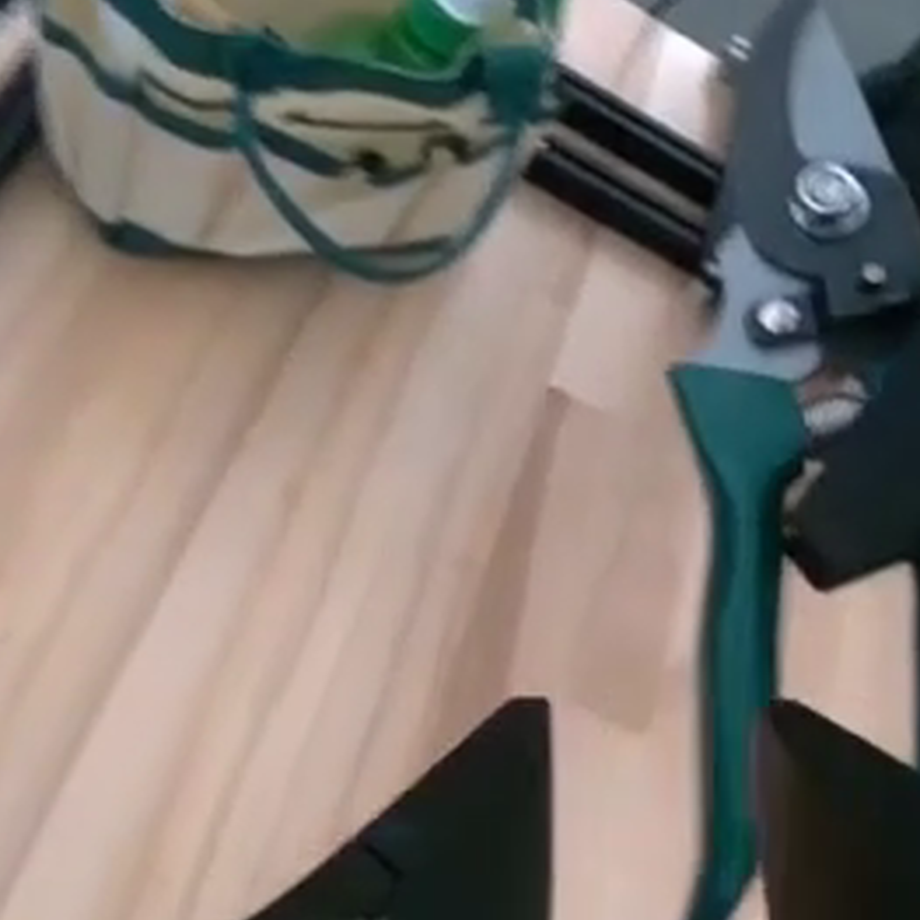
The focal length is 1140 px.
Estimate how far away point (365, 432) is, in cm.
49.8
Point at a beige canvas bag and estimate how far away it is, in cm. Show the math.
Position in the image: (285, 117)
Endpoints: (40, 101), (550, 101)
Apparent size = 550 - 40 = 510 px
Real size: about 18.9 cm
Depth = focal length * real size / apparent size = 1140 * 18.9 / 510 = 42.2 cm
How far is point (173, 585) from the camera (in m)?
0.43
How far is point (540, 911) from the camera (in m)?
0.09
